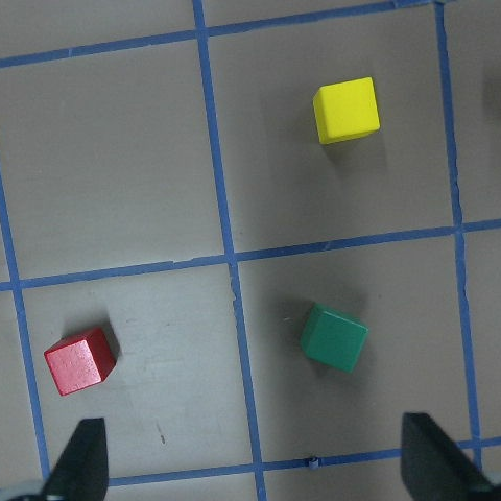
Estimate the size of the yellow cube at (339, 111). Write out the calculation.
Real size: about 5.6 cm
Edges: (316, 117), (376, 104)
Size in pixels = sqrt((376 - 316)^2 + (117 - 104)^2) = 61 px
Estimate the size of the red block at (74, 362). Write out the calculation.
Real size: about 6.4 cm
Edges: (51, 372), (110, 349)
Size in pixels = sqrt((110 - 51)^2 + (372 - 349)^2) = 63 px
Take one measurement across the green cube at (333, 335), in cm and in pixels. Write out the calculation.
Real size: about 5.2 cm
Edges: (323, 363), (343, 313)
Size in pixels = sqrt((343 - 323)^2 + (363 - 313)^2) = 54 px
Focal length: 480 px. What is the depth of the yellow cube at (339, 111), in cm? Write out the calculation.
Distance = focal length * real size / size in pixels = 480 * 5.6 / 61 = 44.1 cm
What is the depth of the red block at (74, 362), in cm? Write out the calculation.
Distance = focal length * real size / size in pixels = 480 * 6.4 / 63 = 48.8 cm
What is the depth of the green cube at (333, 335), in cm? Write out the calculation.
Distance = focal length * real size / size in pixels = 480 * 5.2 / 54 = 46.2 cm
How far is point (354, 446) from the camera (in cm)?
53.2
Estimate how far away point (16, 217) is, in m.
0.525
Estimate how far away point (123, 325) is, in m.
0.531
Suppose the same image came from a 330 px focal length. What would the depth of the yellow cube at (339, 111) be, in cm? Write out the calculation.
Distance = focal length * real size / size in pixels = 330 * 5.6 / 61 = 30.3 cm
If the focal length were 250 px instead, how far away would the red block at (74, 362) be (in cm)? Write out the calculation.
Distance = focal length * real size / size in pixels = 250 * 6.4 / 63 = 25.4 cm
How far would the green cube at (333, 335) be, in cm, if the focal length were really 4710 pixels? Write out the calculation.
Distance = focal length * real size / size in pixels = 4710 * 5.2 / 54 = 453.6 cm
